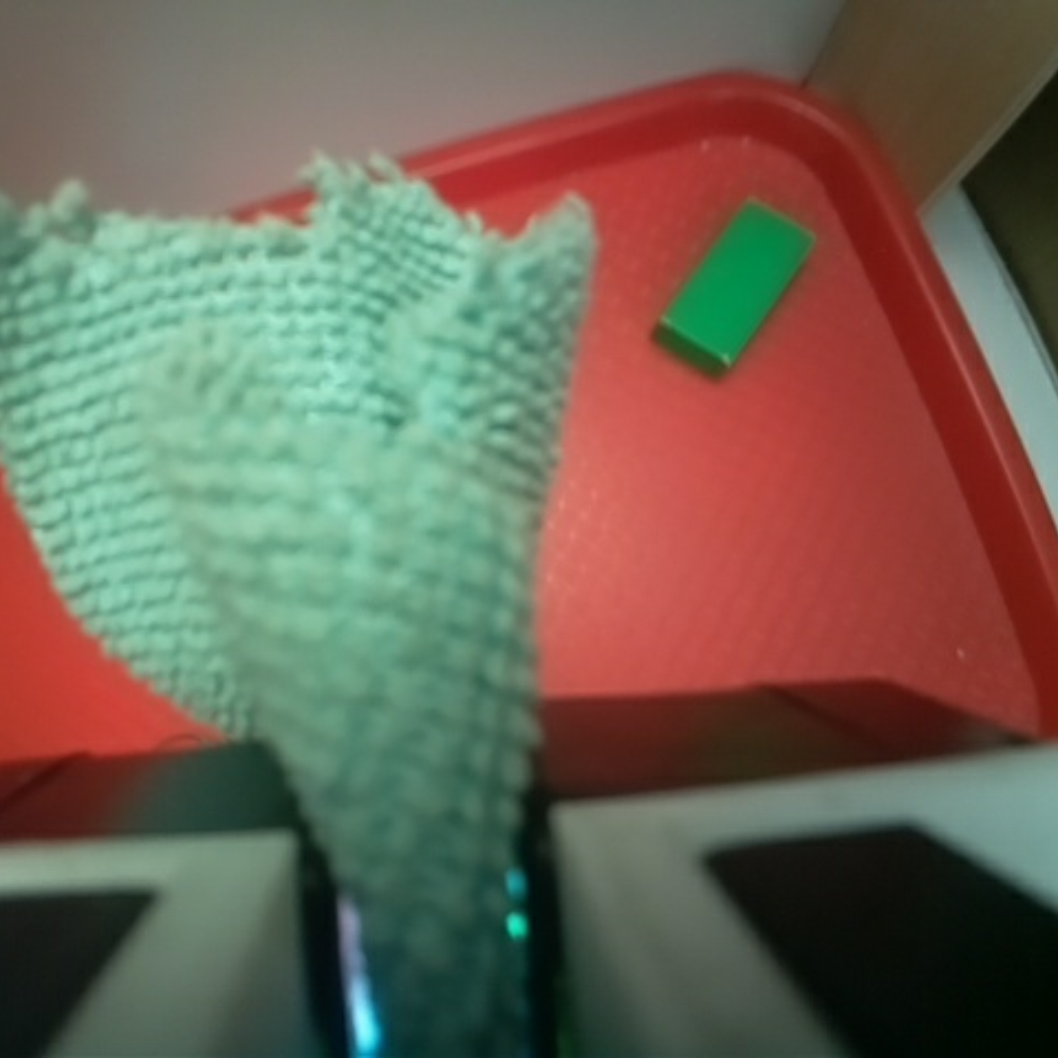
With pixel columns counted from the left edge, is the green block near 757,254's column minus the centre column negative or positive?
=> positive
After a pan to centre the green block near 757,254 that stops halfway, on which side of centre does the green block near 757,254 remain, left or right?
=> right
